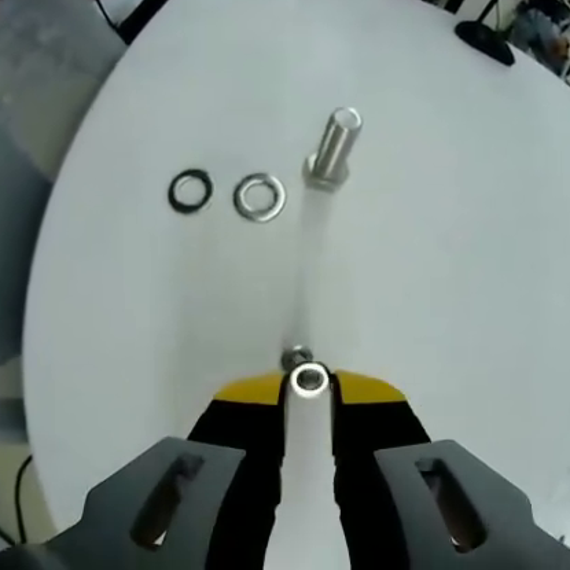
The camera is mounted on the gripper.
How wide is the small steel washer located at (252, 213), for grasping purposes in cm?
3.5 cm

